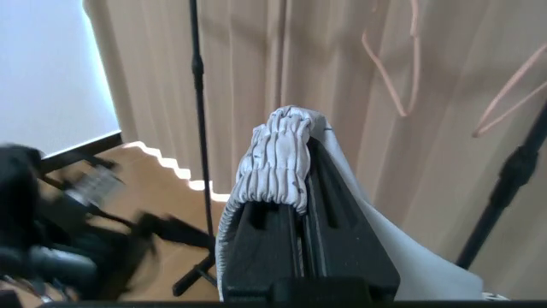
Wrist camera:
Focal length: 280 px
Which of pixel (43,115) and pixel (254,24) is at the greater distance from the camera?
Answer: pixel (43,115)
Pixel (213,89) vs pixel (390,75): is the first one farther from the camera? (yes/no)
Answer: yes
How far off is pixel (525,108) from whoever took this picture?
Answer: approx. 24 inches
